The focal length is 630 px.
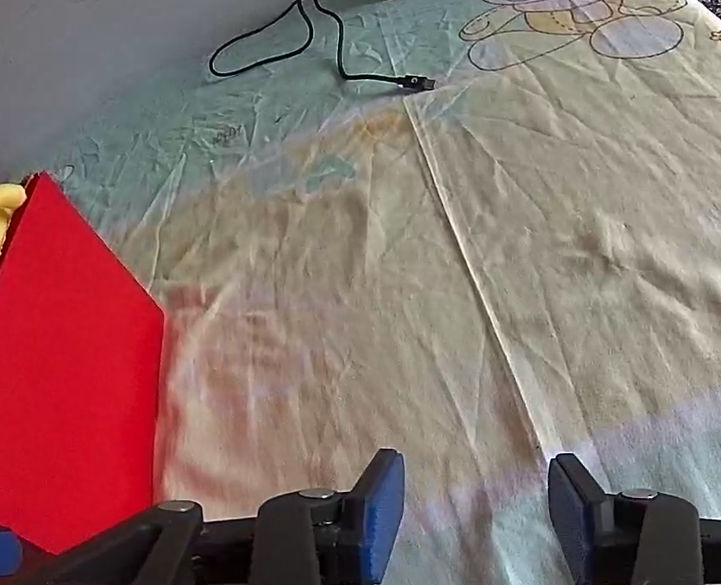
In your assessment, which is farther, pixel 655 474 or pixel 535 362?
pixel 535 362

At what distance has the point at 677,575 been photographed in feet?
0.211

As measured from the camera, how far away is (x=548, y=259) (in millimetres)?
305

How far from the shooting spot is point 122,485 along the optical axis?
300 mm

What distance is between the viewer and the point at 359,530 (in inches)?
3.80

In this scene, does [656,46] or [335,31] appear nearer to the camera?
[656,46]

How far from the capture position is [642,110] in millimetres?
345

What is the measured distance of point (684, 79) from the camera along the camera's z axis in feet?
1.145

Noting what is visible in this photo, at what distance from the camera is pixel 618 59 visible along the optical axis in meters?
0.387

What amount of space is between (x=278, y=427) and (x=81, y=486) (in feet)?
0.337

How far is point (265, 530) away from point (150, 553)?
17 mm

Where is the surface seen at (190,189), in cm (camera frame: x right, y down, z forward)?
(-14.0, -8.3, 50.6)

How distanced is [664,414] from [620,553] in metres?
0.162

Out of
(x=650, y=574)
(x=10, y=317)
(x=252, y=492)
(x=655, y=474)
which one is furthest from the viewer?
(x=252, y=492)

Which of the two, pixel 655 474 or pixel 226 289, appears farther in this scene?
pixel 226 289

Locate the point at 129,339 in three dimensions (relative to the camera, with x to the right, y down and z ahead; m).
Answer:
(-0.136, 0.026, 0.359)

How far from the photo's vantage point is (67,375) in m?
0.293

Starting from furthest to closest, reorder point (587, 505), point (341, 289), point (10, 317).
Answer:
1. point (341, 289)
2. point (10, 317)
3. point (587, 505)

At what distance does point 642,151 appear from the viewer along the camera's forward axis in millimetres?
325

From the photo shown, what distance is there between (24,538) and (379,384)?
17.7 centimetres

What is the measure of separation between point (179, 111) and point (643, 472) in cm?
56.2

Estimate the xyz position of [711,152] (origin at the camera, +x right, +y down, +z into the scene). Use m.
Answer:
(0.186, -0.078, 0.304)

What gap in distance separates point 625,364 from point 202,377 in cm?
22.7
